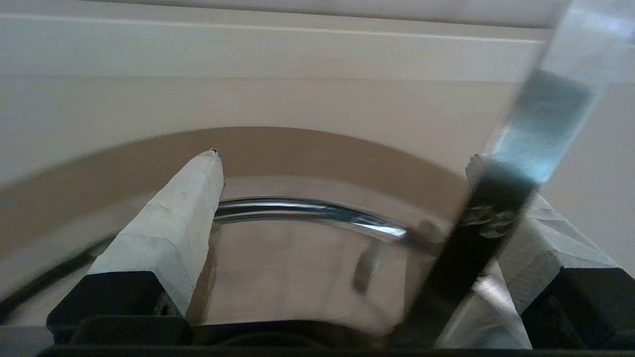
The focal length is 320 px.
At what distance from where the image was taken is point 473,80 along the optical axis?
231mm

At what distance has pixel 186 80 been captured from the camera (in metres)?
0.201

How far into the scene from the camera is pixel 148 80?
0.650 ft

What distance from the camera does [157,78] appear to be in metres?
0.197
